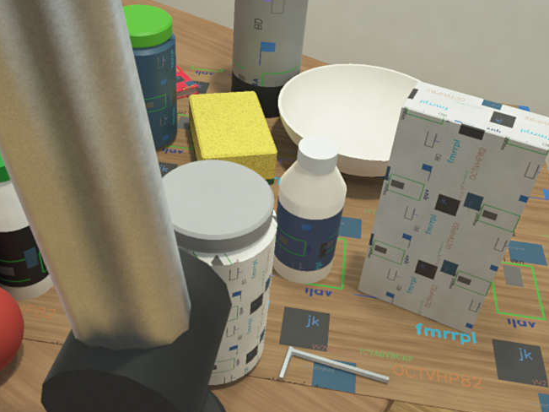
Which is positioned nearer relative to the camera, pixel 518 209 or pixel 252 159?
pixel 518 209

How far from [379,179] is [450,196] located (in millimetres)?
211

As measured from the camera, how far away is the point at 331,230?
1.709 feet

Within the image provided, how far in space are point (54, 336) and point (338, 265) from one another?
0.24 metres

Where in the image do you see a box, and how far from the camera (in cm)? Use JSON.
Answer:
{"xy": [451, 202], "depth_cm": 46.1}

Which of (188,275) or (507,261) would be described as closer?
(188,275)

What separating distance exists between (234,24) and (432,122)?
1.072 feet

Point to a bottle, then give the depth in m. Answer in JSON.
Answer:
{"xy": [7, 230], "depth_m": 0.465}

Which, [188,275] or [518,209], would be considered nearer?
[188,275]

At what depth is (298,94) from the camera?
0.72m

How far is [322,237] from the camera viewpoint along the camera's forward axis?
1.710ft

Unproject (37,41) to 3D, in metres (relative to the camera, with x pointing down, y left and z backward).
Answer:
(-0.052, 0.075, -0.205)

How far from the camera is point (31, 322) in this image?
49.9 cm

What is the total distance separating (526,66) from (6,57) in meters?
0.86

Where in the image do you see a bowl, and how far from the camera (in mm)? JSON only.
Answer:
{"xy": [347, 111], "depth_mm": 741}

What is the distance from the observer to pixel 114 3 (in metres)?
0.22

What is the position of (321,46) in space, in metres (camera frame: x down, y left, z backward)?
(-0.264, -0.078, -1.094)

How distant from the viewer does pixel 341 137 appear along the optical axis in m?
0.71

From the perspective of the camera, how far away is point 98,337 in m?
0.30

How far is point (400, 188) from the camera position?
1.553ft
